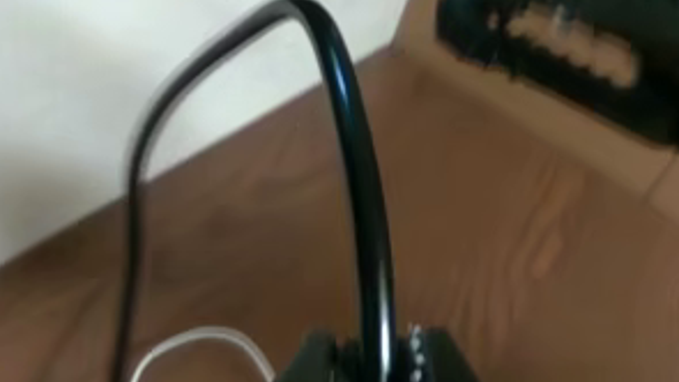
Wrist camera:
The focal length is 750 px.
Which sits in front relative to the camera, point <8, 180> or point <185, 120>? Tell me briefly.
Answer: Going with point <8, 180>.
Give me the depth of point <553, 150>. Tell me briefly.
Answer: Somewhere near 100.1 centimetres.
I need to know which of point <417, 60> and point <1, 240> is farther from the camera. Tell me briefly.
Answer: That's point <417, 60>.
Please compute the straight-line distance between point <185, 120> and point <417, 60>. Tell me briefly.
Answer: Estimated: 45.4 centimetres.
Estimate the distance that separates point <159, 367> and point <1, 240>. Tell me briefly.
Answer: It's about 15.6 centimetres.
